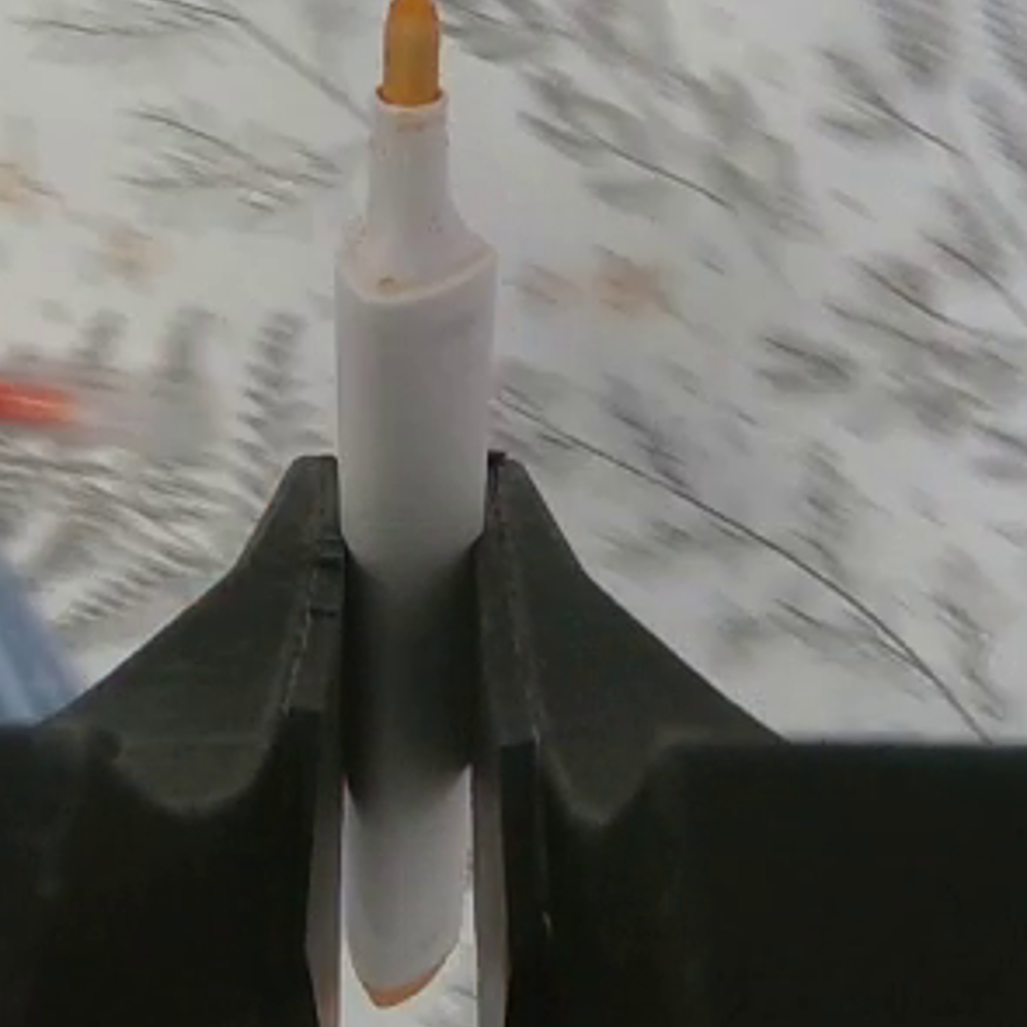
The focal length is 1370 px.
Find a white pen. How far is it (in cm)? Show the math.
Location: (412, 262)
Edges: (342, 497), (482, 497)
Size in pixels = 482 - 342 = 140 px
Physical size ≈ 1.2 cm
Distance = focal length * physical size / size in pixels = 1370 * 1.2 / 140 = 11.7 cm
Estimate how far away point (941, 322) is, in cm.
25.3
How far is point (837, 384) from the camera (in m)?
0.257
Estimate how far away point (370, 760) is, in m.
0.124
